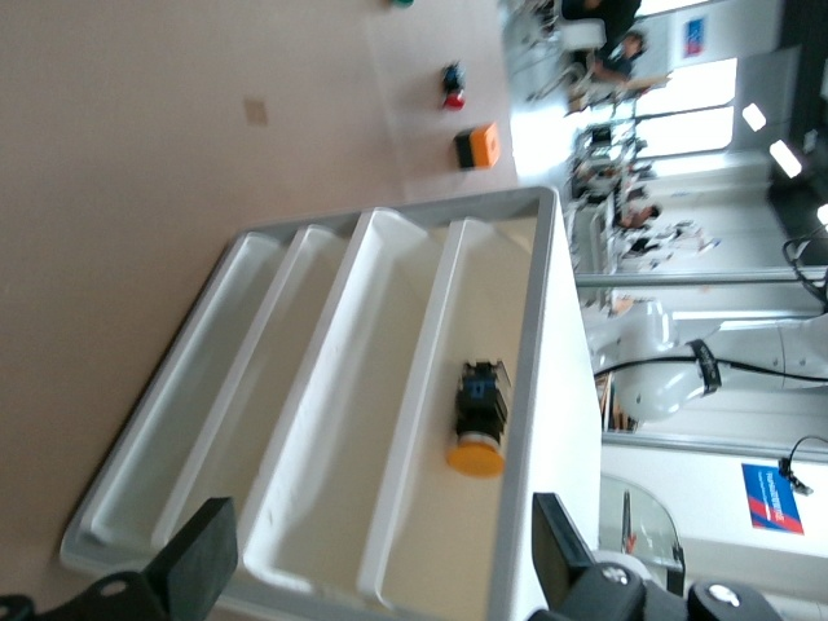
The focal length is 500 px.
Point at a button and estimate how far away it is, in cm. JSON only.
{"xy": [478, 418], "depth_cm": 31.9}
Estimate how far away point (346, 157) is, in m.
0.629
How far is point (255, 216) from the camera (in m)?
0.480
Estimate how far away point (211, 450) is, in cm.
32.0
